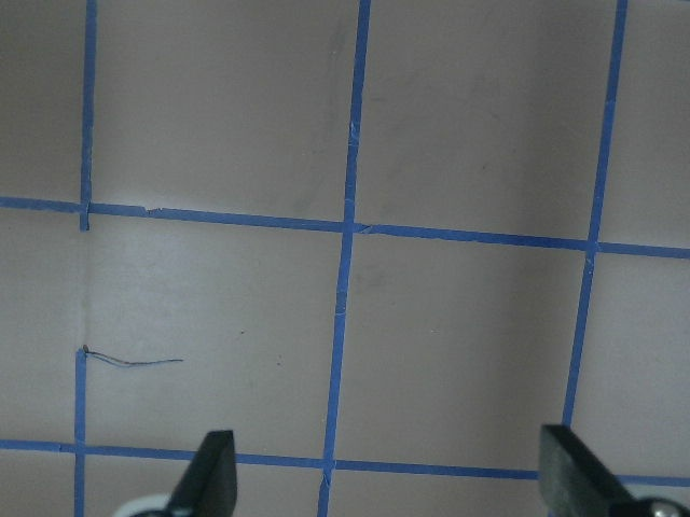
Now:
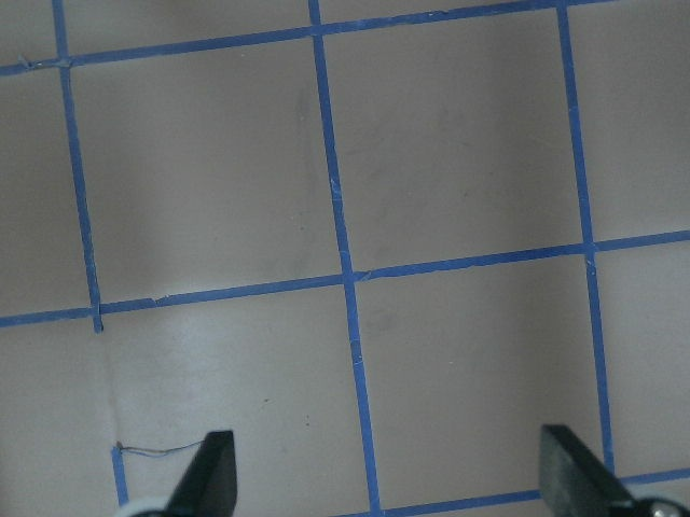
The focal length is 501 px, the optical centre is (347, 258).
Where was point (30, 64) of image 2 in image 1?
out of view
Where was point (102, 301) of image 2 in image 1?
[93, 199]
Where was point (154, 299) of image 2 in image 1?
[147, 209]
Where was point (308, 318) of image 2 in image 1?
[300, 259]
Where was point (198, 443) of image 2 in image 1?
[166, 361]
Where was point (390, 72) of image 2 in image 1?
[435, 24]
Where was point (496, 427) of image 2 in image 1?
[462, 401]
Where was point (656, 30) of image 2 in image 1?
out of view
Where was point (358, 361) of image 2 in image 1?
[341, 312]
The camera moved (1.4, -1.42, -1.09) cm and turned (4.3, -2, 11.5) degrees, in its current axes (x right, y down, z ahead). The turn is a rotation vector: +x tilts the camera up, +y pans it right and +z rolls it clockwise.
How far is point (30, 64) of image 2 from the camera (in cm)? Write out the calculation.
Match in image 1: out of view, so can't triangulate
Depth ≈ 47.5 cm
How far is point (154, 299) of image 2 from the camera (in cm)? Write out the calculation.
Match in image 1: (147, 209)
Lens distortion: small
Corrected for the turn = (147, 209) rotated by (-4.3, 2, -11.5) degrees = (165, 285)
Disparity in y = 285 − 299 = -14 px
Pixels from centre = 285 − 258 = 27 px
Depth = (focal length × move down − pixels from centre × move ahead) / disparity = (501 × (-1.42) − 27 × (-1.09)) / (-14) = (-711.42 − (-29.43)) / (-14) = -681.99 / (-14) = 48.7 cm
